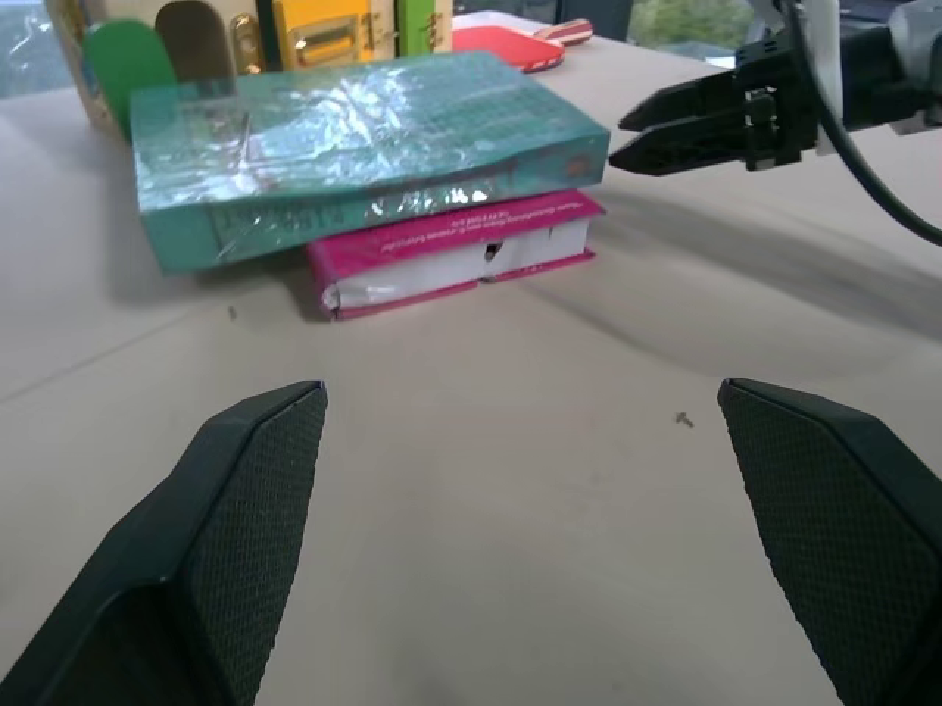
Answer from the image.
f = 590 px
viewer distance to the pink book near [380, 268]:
26 centimetres
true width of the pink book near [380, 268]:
4 centimetres
